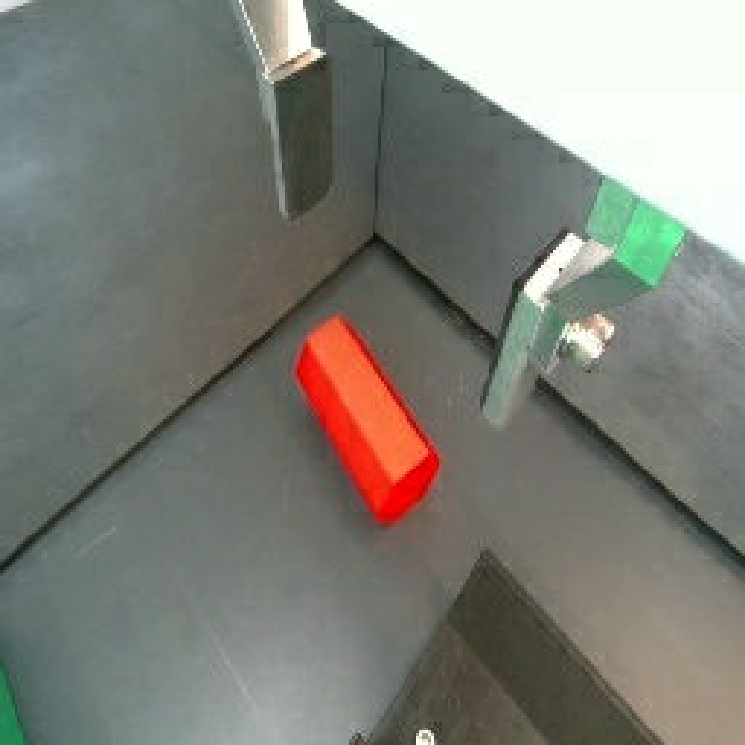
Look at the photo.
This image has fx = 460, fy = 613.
- the red bar real width (inches): 1.9
- the red bar distance from lens (inches): 10.7
